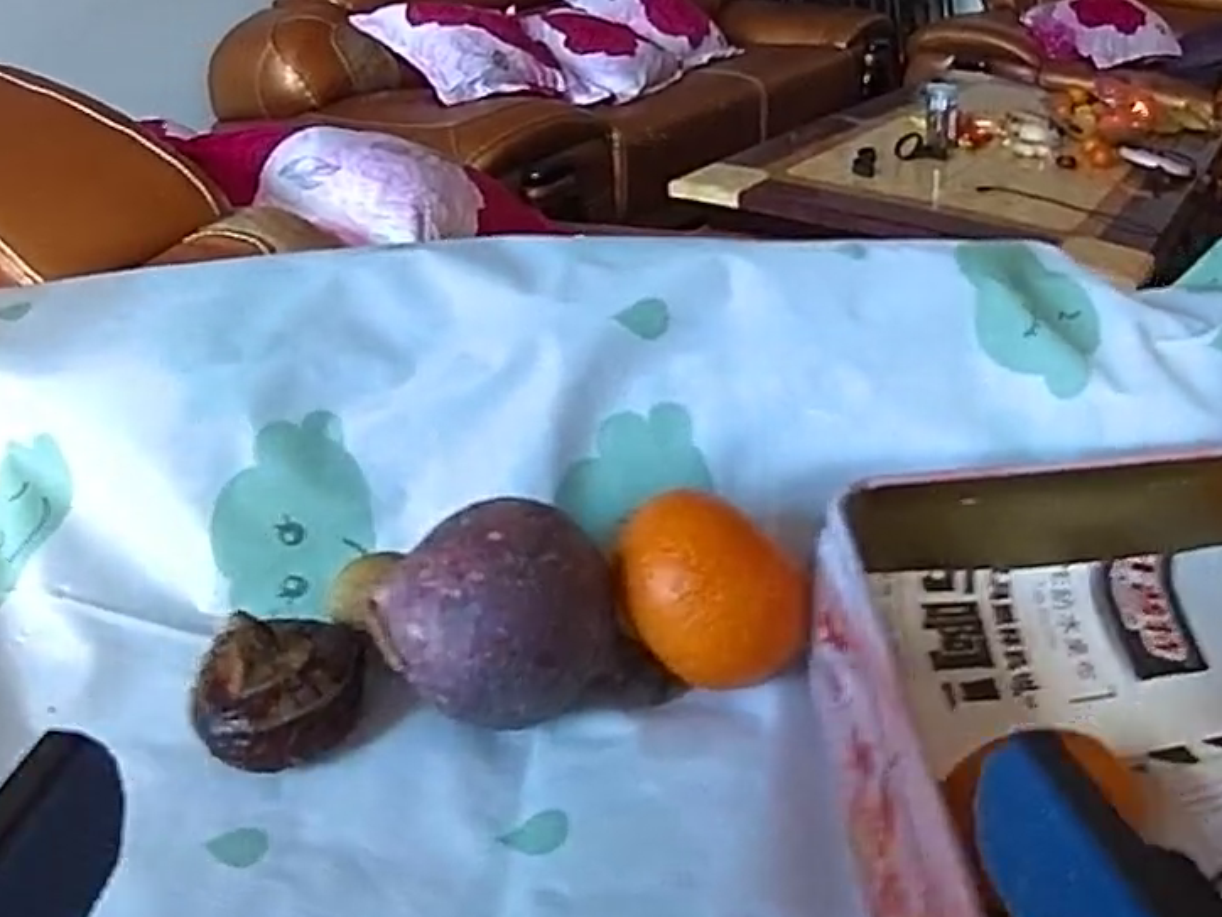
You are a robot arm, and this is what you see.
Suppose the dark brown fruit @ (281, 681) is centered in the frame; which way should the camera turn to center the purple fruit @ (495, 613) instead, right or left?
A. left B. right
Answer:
B
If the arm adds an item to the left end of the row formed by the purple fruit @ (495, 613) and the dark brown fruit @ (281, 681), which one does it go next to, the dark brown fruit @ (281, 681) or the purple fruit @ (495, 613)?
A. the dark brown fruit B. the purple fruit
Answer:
A
